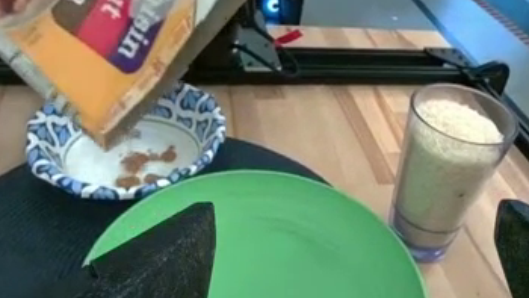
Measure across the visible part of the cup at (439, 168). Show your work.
Real span ~ 7.2 cm
Opposite edges: (402, 146), (479, 193)
Span in pixels = sqrt((479 - 402)**2 + (193 - 146)**2) = 90 px
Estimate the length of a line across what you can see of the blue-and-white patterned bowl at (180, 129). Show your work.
Real span ~ 17.1 cm
Opposite edges: (28, 160), (224, 131)
Span in pixels = sqrt((224 - 28)**2 + (160 - 131)**2) = 198 px
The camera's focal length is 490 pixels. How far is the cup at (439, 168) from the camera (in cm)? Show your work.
Depth = focal length * real span / span in pixels = 490 * 7.2 / 90 = 39.2 cm
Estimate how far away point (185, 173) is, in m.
0.436
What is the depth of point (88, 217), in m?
0.433
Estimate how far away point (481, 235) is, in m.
0.491
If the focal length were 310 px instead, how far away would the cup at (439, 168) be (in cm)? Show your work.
Depth = focal length * real span / span in pixels = 310 * 7.2 / 90 = 24.8 cm
